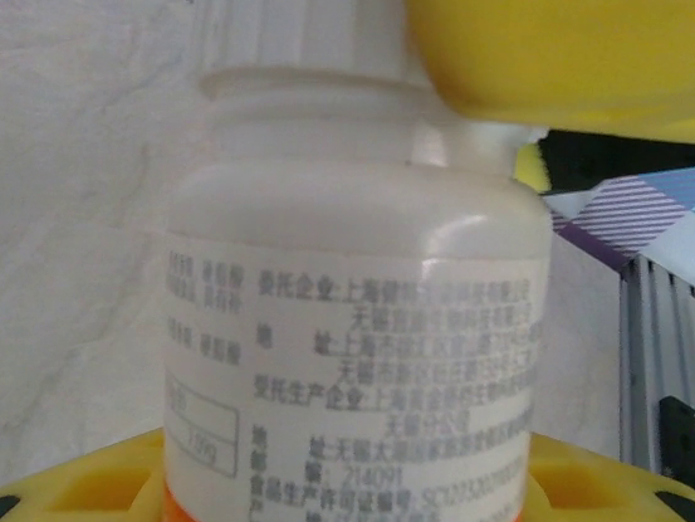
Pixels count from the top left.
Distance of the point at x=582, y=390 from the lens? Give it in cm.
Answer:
42.7cm
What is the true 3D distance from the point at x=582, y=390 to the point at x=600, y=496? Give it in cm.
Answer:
40.5cm
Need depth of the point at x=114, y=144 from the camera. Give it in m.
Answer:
0.392m
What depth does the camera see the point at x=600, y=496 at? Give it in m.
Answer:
0.066m
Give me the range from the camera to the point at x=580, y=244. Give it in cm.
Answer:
64.0cm
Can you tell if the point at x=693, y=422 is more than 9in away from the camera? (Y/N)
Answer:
Y
